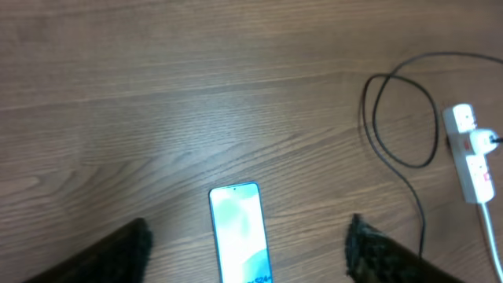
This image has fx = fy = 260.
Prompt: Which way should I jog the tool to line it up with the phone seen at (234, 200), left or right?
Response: left

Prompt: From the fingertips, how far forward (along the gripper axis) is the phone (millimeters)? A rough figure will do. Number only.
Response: 231

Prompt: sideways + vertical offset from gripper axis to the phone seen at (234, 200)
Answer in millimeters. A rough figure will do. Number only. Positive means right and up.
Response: (-26, -172)

